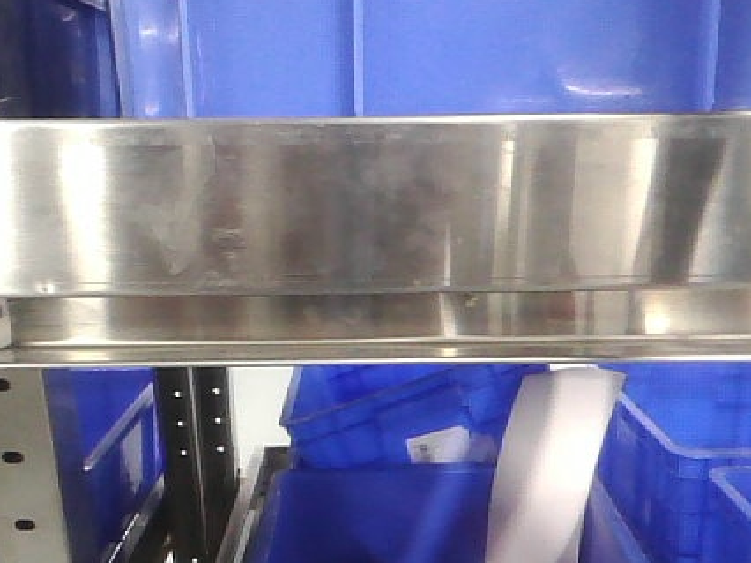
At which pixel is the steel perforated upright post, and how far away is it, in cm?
(25, 500), 55.1 cm
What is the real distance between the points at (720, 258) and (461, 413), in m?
0.65
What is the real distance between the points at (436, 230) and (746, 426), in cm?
124.3
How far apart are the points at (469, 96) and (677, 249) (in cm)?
10.4
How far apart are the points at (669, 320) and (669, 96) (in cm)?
9.7
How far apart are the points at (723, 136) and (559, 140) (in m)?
0.06
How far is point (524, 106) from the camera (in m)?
0.35
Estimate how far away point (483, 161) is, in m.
0.34
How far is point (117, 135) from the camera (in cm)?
33.8
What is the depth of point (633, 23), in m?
0.34
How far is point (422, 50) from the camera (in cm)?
34.4
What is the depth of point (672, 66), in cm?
34.7
